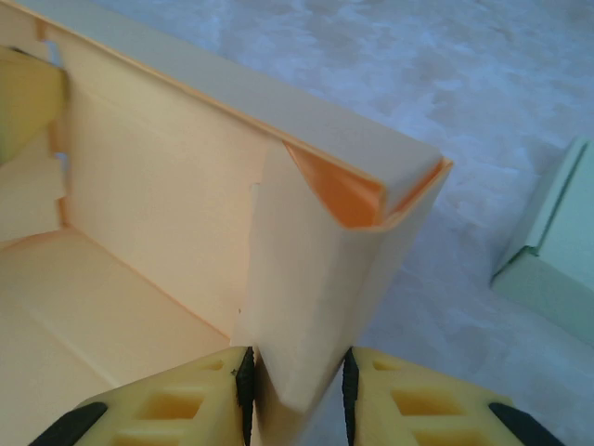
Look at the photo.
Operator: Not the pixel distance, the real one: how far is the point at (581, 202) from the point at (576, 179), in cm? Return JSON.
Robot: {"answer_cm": 1.6}
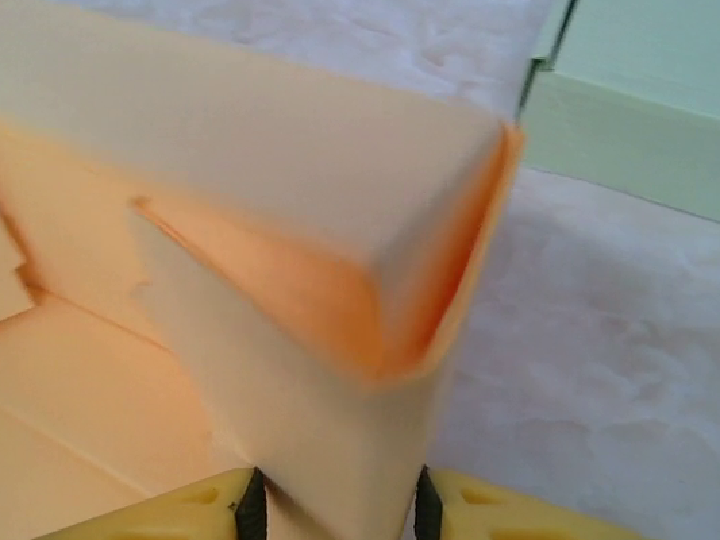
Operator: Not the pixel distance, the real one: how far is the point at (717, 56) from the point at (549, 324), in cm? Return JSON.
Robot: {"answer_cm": 10.4}
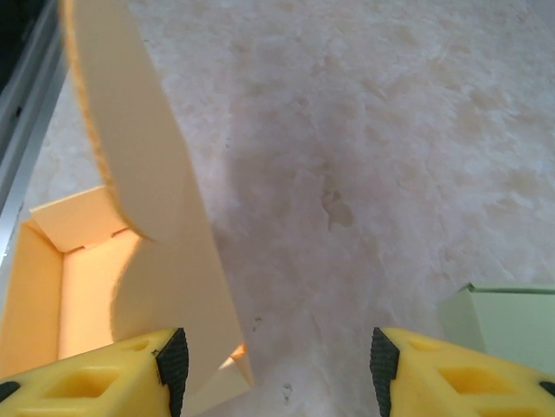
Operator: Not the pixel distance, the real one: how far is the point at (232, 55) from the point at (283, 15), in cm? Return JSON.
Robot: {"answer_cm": 12.2}
